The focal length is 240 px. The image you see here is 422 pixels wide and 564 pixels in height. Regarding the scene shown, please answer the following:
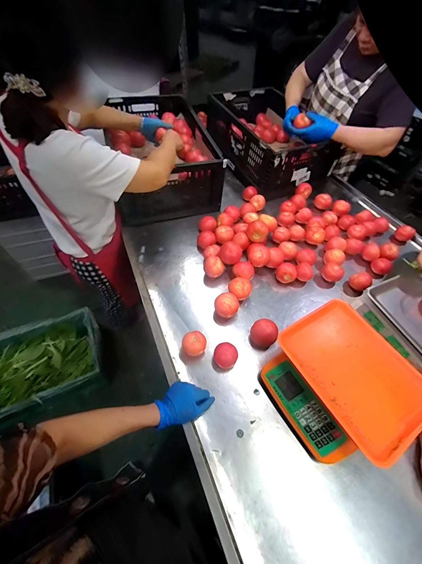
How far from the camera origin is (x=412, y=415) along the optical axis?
0.476 metres

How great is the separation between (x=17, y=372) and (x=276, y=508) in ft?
4.200

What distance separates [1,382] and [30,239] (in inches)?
31.34

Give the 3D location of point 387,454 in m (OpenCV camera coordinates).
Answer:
(0.323, 0.315, 0.434)

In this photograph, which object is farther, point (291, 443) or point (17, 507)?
point (291, 443)

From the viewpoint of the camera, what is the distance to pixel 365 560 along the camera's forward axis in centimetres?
42.4

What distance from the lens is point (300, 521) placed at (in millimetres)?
460

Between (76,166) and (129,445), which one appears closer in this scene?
(76,166)

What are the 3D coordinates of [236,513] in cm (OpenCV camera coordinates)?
(4.9, 44.4, 45.6)

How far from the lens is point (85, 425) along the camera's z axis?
1.330 feet

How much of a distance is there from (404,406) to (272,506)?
1.099ft

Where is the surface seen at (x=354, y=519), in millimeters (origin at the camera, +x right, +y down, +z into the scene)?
(277, 458, 458)

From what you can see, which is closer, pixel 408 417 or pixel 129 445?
pixel 408 417

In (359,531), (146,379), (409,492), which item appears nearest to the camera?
(359,531)

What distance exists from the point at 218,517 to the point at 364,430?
0.324 metres

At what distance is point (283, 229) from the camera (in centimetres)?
89.3

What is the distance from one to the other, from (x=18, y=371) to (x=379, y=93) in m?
1.975

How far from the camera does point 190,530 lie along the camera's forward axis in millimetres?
854

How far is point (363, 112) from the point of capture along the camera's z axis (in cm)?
94.7

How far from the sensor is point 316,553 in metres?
0.433

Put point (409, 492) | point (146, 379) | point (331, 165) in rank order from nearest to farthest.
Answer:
point (409, 492)
point (331, 165)
point (146, 379)

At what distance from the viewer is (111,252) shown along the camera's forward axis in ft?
2.858

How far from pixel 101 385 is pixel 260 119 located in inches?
66.79
